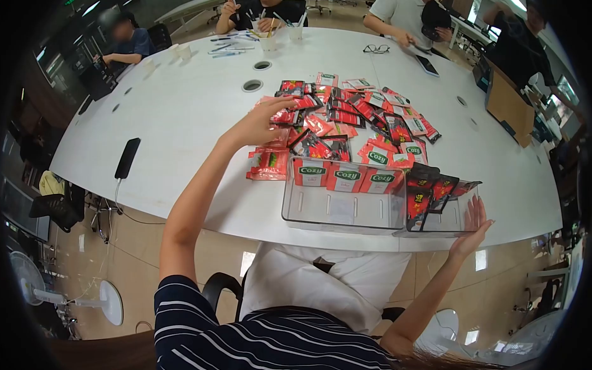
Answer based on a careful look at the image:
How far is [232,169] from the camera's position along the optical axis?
0.409m

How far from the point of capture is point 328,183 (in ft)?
1.189

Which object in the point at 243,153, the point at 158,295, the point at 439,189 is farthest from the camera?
the point at 243,153

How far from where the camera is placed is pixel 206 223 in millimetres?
360

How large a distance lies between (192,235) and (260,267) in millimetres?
266

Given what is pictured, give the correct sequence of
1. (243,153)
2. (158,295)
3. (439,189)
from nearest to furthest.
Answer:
(158,295), (439,189), (243,153)

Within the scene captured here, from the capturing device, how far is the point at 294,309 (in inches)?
17.21

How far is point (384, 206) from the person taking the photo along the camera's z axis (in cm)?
36.3

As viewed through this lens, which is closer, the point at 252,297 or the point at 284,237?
the point at 284,237

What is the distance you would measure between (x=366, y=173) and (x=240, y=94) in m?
0.427

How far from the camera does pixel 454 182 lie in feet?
0.979

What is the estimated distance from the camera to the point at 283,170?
39.0cm

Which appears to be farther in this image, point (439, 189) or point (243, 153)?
point (243, 153)

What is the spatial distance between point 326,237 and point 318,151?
0.177 m

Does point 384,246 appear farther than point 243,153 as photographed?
No

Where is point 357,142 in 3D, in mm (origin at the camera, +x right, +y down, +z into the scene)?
(142, -99, 427)

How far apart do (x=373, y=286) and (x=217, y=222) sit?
46.1cm

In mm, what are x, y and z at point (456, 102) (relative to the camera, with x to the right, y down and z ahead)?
(736, -378, 593)

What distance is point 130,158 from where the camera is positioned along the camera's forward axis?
0.439 metres

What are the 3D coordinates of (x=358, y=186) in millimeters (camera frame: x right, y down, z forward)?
(119, 4, 356)

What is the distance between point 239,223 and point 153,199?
9.58 inches

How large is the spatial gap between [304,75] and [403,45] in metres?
0.563

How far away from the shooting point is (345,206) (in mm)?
366
